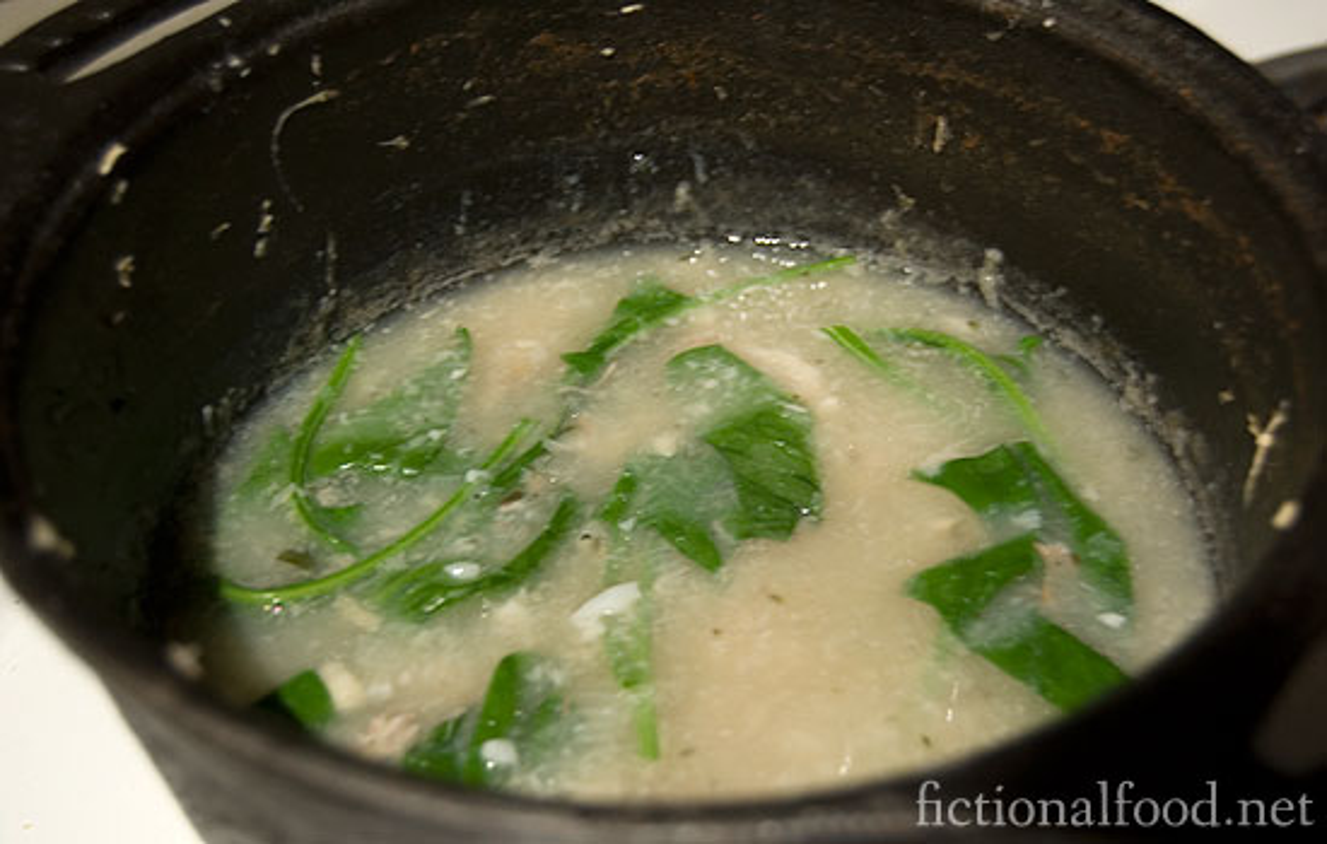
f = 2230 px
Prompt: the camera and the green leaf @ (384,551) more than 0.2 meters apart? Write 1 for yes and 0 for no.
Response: 1

